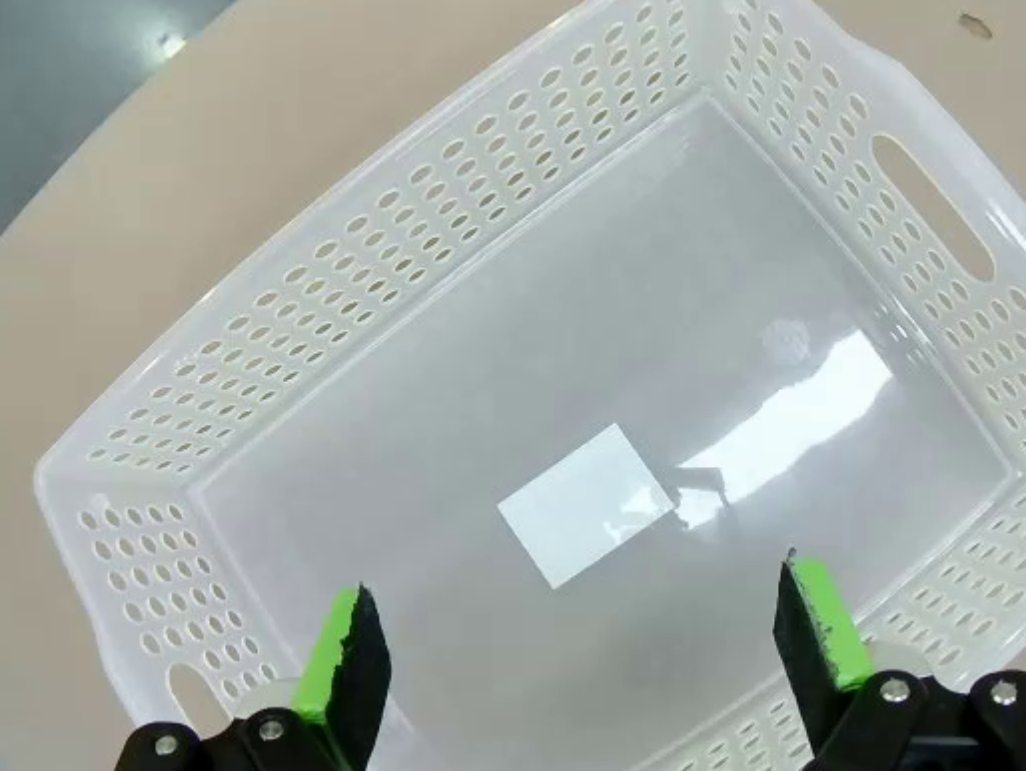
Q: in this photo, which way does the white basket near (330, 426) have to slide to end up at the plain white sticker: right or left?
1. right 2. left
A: 1.
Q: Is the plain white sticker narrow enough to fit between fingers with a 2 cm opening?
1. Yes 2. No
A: 2.
